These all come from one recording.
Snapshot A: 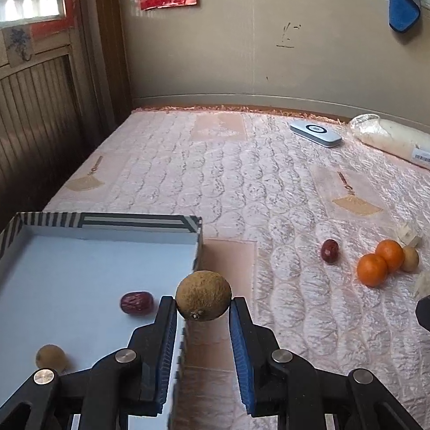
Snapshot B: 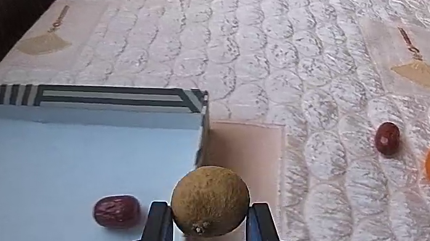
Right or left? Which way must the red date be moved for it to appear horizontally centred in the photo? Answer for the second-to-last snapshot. Right.
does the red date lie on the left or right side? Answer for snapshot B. Left.
